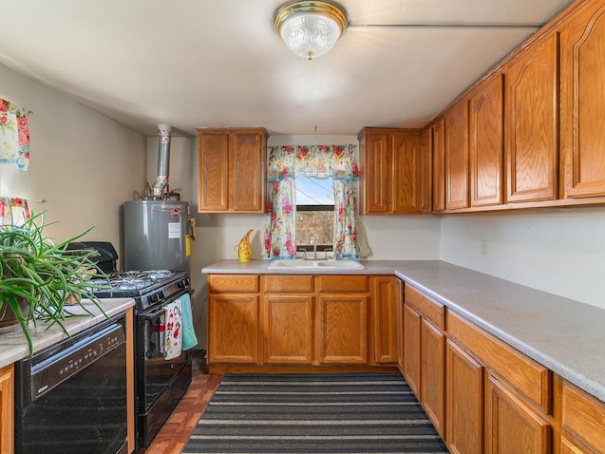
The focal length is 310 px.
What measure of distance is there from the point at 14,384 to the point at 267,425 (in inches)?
56.7

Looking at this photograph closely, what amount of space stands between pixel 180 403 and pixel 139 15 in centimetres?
238

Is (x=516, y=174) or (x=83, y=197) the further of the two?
(x=83, y=197)

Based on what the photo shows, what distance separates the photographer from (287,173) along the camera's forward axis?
313cm

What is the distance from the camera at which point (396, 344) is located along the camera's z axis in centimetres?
261

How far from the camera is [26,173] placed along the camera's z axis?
1.86m

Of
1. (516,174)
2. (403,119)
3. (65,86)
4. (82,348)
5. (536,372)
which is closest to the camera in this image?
(536,372)

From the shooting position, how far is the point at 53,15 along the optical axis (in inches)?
51.8

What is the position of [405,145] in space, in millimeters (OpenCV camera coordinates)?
(946, -750, 2871)

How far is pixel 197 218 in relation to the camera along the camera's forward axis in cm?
321

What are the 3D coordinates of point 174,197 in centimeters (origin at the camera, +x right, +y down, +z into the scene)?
(-126, -30, 307)

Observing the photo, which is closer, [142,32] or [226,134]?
[142,32]

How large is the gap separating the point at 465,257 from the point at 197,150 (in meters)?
2.75

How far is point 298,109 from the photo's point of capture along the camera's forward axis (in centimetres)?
240

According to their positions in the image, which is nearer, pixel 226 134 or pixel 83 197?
pixel 83 197

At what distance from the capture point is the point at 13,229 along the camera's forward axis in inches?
48.7

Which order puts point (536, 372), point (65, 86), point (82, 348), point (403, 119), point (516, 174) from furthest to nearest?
point (403, 119) > point (65, 86) > point (516, 174) > point (82, 348) > point (536, 372)

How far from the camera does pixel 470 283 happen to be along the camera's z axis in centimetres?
200

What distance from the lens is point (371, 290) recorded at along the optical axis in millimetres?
2638

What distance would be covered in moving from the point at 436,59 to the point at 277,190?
1.86 meters

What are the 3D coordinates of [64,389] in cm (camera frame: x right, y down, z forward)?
(-93, 64, 122)

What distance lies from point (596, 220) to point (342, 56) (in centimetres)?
146

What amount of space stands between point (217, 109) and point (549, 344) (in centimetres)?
239
